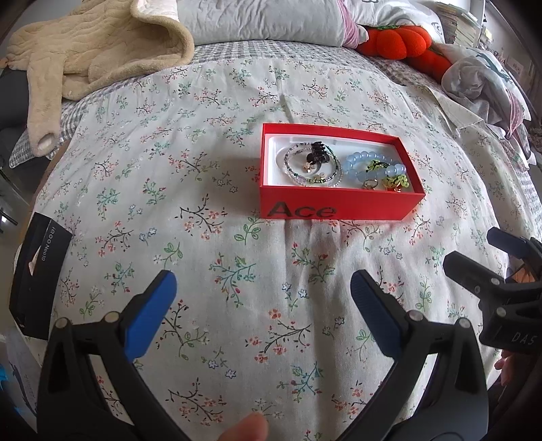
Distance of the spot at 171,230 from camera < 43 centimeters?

Yes

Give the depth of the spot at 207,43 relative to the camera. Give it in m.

0.516 meters

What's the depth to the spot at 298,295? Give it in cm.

18.9 centimeters

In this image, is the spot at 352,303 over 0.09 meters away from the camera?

Yes

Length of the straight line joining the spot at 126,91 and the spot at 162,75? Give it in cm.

10.9 centimeters

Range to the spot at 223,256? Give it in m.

0.207 meters

